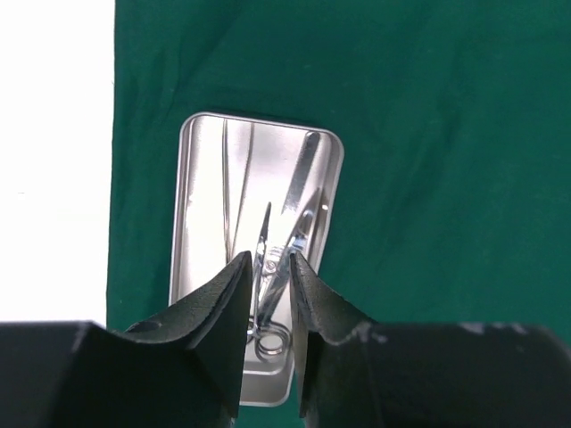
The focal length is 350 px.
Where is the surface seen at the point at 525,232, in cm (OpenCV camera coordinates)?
(17.6, 1.0, 25.2)

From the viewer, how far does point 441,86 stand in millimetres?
211

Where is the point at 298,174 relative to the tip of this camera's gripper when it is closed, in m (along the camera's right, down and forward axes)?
(0.014, -0.045, 0.074)

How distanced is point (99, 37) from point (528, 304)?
351mm

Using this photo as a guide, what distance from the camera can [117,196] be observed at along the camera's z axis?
21.8 cm

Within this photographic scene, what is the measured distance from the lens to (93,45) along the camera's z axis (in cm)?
18.9

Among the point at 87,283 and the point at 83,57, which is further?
the point at 87,283

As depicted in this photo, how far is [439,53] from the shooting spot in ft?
0.669

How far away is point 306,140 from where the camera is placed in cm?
21.6

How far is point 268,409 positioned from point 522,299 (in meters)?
0.225

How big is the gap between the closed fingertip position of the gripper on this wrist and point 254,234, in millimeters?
89

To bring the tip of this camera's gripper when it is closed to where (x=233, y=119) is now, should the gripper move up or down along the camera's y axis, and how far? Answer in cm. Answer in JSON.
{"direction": "up", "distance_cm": 7.5}

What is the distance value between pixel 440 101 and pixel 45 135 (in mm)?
238

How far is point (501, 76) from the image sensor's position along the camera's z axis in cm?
21.1

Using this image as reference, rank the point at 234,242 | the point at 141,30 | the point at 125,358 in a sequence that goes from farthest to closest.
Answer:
the point at 234,242, the point at 141,30, the point at 125,358

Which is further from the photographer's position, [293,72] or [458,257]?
[458,257]

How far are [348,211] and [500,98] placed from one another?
118 millimetres

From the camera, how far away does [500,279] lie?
0.266m

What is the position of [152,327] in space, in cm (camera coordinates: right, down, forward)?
(-2.7, 2.2, 7.2)

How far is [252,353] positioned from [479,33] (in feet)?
0.865

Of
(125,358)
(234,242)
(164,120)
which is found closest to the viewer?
(125,358)

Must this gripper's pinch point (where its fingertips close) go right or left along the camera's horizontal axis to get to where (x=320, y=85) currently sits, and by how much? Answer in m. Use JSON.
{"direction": "right", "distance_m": 0.027}

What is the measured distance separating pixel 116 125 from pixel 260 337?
0.582 feet

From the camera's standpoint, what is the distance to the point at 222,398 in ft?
0.262

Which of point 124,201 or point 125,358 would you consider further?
point 124,201

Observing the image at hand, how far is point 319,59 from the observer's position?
20.0cm

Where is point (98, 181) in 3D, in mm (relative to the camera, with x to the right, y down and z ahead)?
(-115, -23, 216)
